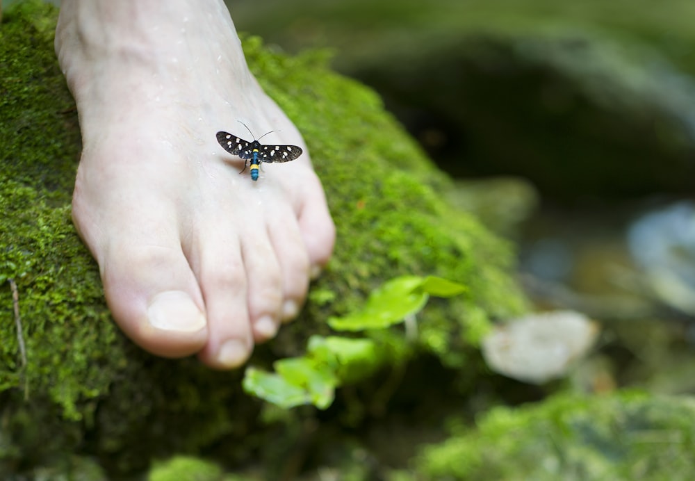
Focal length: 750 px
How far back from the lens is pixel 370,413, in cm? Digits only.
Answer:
34.2
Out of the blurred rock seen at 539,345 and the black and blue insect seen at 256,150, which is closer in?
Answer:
black and blue insect
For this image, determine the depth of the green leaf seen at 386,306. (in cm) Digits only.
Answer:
29.8
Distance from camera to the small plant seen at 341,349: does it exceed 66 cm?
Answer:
no
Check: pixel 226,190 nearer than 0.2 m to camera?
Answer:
no
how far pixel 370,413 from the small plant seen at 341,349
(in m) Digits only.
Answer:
0.060
